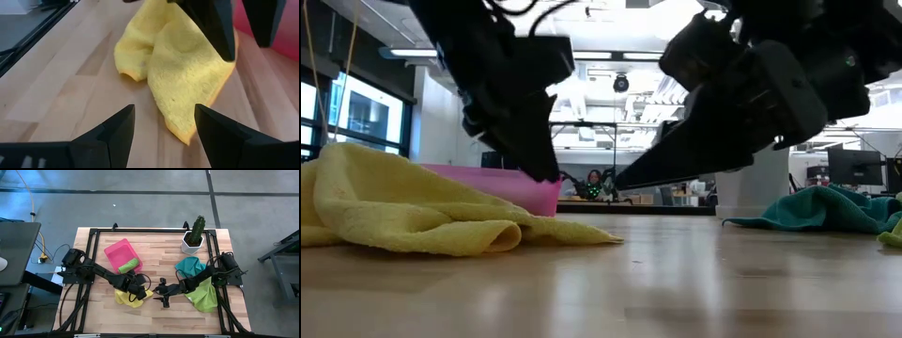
The camera's distance to the yellow towel at 187,70 comes out to 6.8 inches.
The camera's distance to point 99,21 comes out to 11.3 inches.
The camera's distance to point 175,80 comes out to 6.6 inches.
The camera's distance to point 205,123 comes out to 3.5 inches.
The camera's distance to point 71,37 comes out to 10.0 inches.
